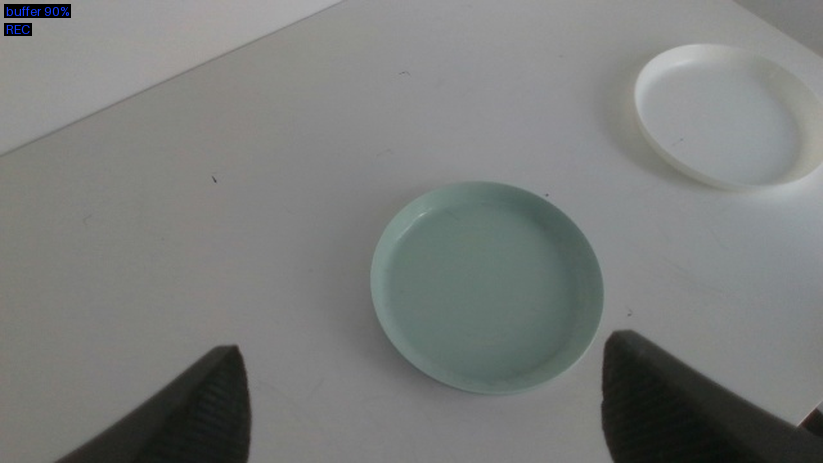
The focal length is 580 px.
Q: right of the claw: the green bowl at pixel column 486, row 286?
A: Yes.
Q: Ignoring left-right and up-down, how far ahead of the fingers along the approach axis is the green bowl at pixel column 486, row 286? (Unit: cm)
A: Approximately 35.7 centimetres.
